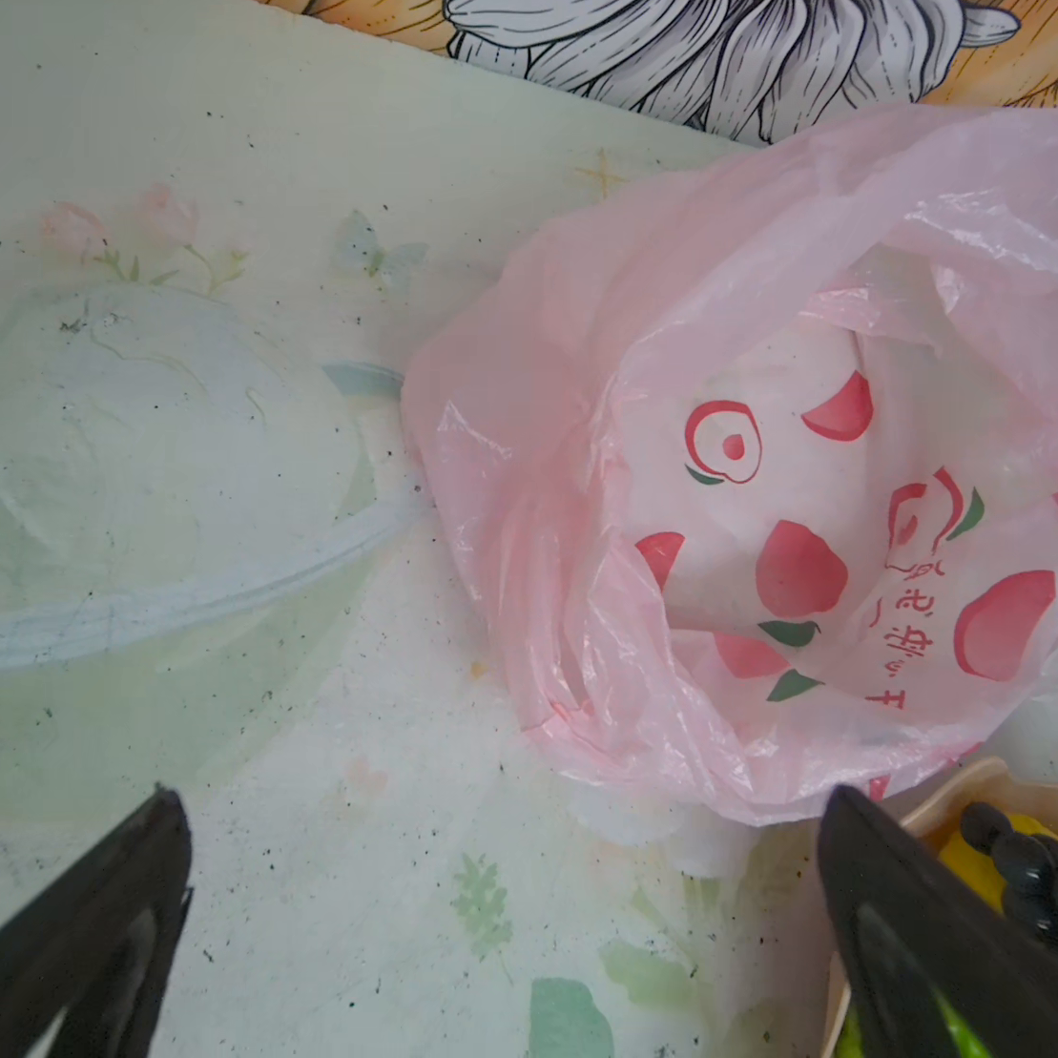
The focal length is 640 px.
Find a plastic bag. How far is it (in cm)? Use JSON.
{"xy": [854, 467], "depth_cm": 37.3}
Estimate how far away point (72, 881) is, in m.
0.07
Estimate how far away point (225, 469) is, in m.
0.27
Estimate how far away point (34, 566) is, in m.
0.24
